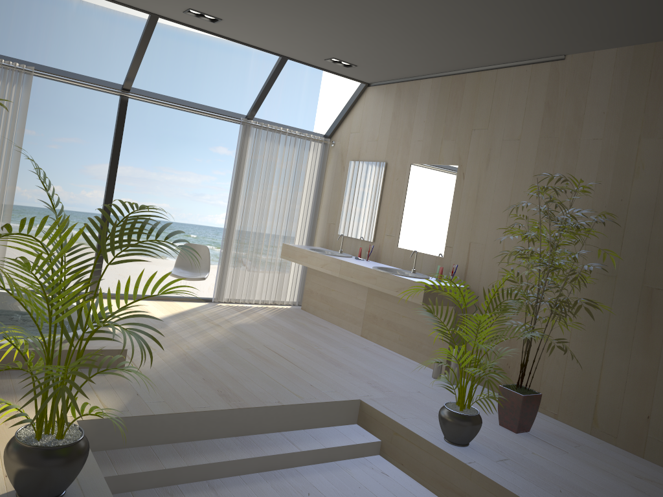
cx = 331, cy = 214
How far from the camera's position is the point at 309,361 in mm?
4699

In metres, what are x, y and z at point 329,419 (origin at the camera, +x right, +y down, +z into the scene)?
(-0.01, 1.36, 3.81)

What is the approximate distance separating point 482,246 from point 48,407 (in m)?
3.48

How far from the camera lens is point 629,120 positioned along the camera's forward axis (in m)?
4.03

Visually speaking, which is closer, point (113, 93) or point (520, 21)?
point (520, 21)

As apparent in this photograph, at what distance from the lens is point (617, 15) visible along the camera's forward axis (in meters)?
3.62

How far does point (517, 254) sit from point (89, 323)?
2.65m

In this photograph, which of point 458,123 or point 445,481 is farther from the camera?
point 458,123

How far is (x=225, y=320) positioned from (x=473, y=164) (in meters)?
2.83

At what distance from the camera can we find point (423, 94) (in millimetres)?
5825

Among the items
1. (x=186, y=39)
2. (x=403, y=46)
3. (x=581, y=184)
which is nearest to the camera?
(x=581, y=184)

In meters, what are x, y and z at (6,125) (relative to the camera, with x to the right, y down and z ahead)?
(-2.88, -0.79, 5.08)

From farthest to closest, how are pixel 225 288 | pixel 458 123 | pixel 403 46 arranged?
pixel 225 288
pixel 458 123
pixel 403 46

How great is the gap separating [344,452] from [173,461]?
1.07 metres

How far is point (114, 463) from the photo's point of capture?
288cm

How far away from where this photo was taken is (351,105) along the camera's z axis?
6782 mm

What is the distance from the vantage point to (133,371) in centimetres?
231

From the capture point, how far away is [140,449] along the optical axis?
10.1 ft

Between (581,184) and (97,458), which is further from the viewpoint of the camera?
(581,184)

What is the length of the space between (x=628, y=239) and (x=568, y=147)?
85 cm

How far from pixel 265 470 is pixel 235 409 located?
39cm

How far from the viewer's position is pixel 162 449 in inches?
123

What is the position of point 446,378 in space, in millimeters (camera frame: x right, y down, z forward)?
(725, 1035, 3613)
